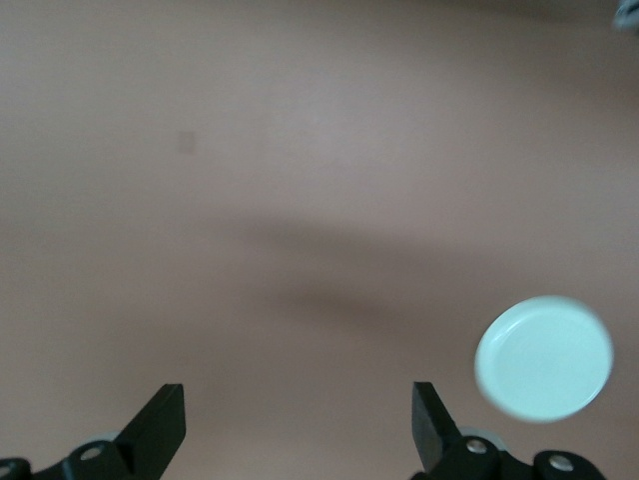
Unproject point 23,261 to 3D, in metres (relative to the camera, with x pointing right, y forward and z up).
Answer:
(-0.421, 0.540, -0.024)

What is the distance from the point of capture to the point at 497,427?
1.860 ft

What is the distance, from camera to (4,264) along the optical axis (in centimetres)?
54.1

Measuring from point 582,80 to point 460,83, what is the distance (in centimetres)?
14.8

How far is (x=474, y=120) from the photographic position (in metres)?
0.485

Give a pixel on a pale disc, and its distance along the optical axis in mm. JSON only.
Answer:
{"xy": [544, 357], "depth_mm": 534}

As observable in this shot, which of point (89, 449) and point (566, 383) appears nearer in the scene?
point (89, 449)

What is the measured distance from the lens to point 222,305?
1.782 feet

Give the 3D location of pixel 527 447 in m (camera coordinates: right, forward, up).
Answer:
(0.306, 0.572, -0.303)

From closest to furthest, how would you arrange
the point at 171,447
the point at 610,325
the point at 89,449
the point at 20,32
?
the point at 89,449
the point at 171,447
the point at 20,32
the point at 610,325

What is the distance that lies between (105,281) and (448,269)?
0.478 meters

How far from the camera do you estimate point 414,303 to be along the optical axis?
534 millimetres

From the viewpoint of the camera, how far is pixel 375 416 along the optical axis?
0.569 metres

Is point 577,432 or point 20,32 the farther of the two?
point 577,432

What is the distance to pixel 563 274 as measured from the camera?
51.9cm

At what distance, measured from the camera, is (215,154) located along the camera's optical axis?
0.504 metres

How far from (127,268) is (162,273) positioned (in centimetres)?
5.0

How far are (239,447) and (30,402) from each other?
1.061ft
